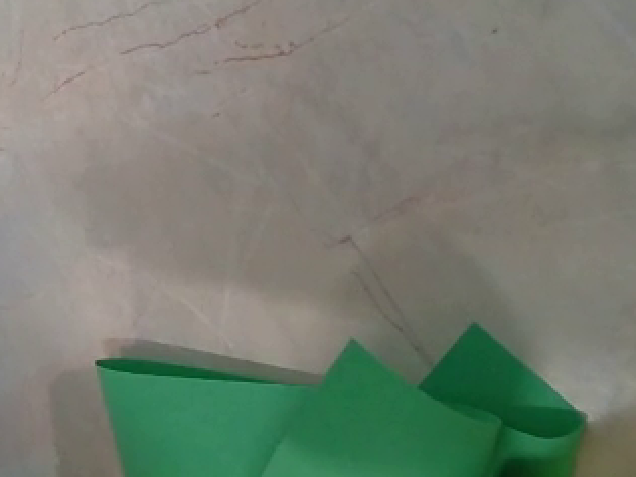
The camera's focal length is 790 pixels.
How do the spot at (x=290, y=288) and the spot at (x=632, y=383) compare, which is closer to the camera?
the spot at (x=632, y=383)
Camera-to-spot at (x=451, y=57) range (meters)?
0.08 meters
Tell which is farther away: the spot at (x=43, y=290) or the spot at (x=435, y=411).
the spot at (x=43, y=290)
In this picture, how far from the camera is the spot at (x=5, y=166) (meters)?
0.13 meters
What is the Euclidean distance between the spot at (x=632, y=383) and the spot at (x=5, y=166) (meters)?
0.10 meters
